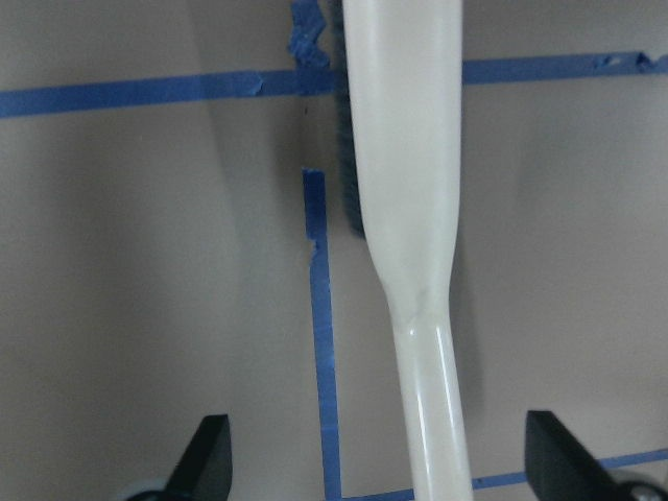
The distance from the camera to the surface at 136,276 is 25 centimeters.
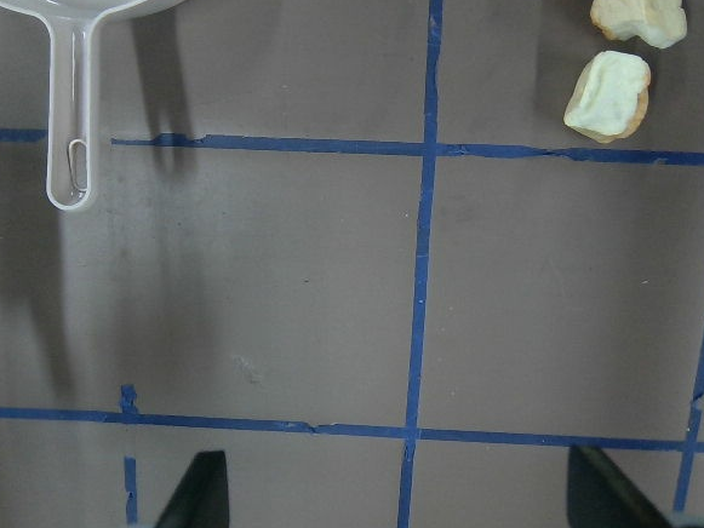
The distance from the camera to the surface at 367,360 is 47 centimeters.
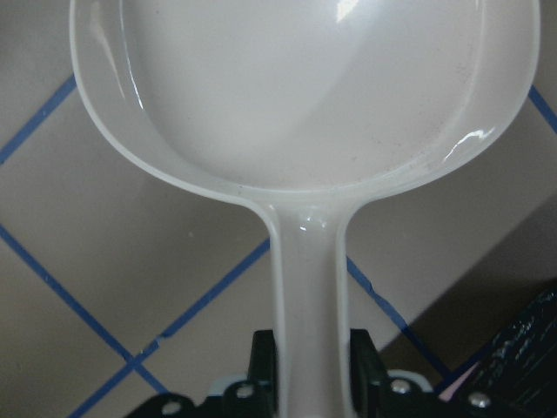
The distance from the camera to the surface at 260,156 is 22 centimeters.
